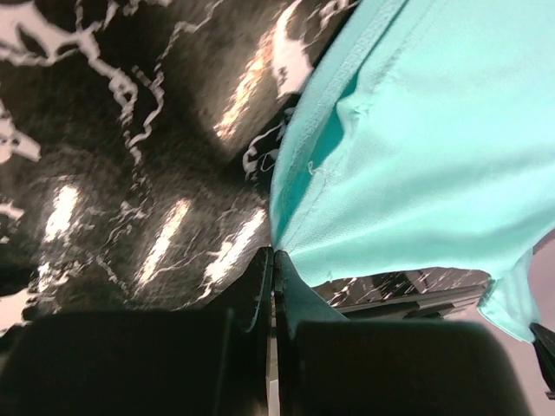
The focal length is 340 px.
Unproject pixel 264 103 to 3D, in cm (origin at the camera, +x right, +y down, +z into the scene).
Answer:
(-0.5, -4.0, 12.4)

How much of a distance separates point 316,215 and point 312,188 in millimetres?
19

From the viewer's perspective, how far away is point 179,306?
0.20 meters

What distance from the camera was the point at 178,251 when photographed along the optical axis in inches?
6.45

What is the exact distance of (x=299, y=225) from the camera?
0.17 m

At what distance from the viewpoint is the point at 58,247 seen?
0.13m

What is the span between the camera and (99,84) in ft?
0.31

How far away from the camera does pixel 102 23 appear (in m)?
0.08

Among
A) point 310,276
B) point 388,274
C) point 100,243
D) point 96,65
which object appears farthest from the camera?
point 388,274

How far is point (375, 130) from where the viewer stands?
0.496ft

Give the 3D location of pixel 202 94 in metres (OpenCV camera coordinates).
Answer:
(-0.025, -0.038, 0.110)

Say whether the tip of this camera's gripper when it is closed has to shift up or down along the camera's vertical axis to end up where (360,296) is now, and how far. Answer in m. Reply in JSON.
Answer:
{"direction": "down", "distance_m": 0.071}

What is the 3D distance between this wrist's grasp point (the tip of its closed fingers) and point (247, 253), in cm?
4.8

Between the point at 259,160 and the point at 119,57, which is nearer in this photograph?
the point at 119,57

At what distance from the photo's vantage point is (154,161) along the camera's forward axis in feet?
0.40

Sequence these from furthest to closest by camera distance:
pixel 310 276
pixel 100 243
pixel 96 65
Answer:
pixel 310 276 → pixel 100 243 → pixel 96 65

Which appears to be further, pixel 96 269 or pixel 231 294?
pixel 96 269

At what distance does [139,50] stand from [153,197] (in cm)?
5.7

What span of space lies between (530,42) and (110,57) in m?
0.18

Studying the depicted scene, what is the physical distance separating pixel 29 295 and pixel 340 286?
230 millimetres

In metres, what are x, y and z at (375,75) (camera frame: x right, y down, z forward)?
(0.038, -0.053, 0.131)

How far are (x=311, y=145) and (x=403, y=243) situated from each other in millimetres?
126

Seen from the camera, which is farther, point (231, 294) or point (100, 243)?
point (100, 243)

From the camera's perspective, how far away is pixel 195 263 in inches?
6.98

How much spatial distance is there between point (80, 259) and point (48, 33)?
89 millimetres

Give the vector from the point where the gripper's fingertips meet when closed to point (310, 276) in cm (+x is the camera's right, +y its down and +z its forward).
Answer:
(2.0, 1.7, 3.9)

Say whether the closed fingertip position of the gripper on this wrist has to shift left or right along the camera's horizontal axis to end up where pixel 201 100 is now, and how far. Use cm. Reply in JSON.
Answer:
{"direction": "left", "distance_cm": 2.4}
